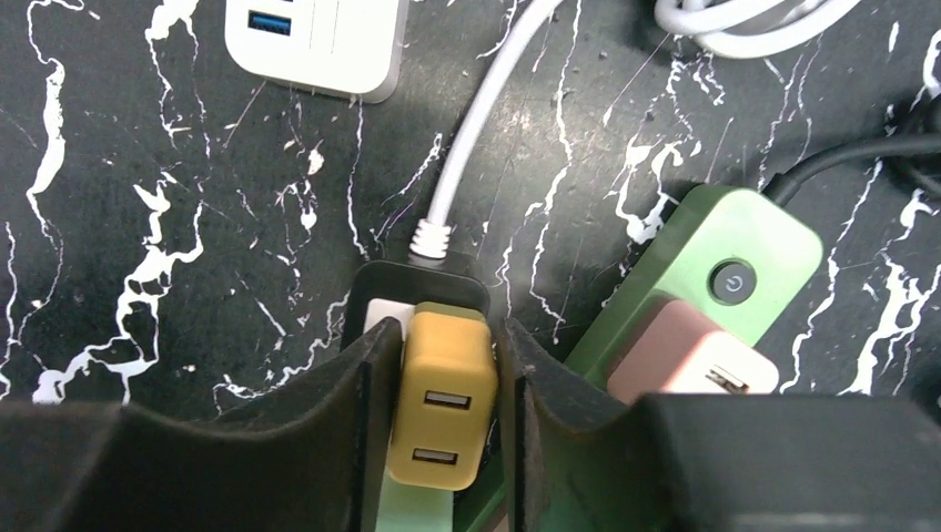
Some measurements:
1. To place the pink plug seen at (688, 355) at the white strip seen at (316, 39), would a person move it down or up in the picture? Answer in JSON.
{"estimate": "up"}
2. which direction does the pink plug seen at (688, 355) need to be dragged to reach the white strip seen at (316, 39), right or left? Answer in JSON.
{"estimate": "left"}
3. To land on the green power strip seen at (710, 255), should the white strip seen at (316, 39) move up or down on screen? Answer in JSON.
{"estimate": "down"}
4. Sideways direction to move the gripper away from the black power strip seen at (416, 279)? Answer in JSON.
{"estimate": "right"}
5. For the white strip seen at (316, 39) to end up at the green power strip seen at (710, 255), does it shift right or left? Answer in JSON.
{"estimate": "right"}
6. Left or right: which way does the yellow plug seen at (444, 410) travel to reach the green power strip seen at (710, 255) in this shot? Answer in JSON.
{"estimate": "right"}
